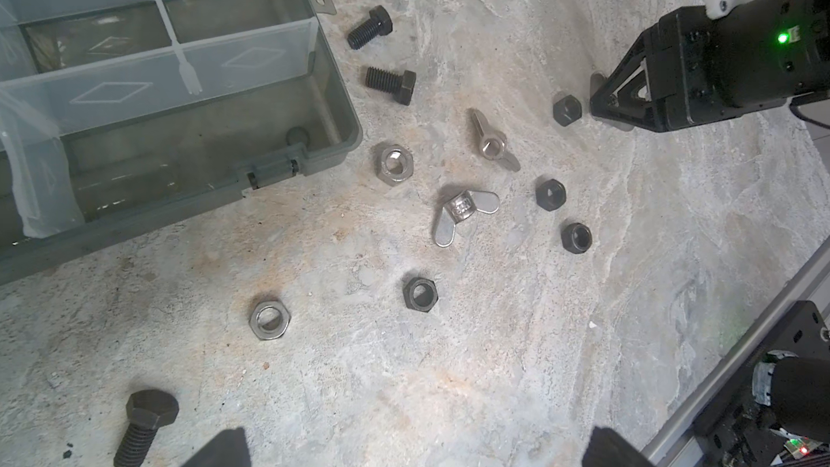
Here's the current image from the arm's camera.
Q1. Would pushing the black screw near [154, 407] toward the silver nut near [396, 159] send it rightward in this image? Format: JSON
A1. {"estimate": "yes"}

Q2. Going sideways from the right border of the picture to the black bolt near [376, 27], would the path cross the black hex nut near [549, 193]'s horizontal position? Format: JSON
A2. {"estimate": "yes"}

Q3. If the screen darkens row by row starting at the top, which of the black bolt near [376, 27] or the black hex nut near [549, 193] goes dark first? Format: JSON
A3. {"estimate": "the black bolt"}

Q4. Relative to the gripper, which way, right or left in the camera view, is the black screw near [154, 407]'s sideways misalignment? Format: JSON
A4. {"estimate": "left"}

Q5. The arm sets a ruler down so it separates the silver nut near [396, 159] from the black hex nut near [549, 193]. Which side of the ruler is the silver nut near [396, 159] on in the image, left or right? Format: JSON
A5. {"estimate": "left"}

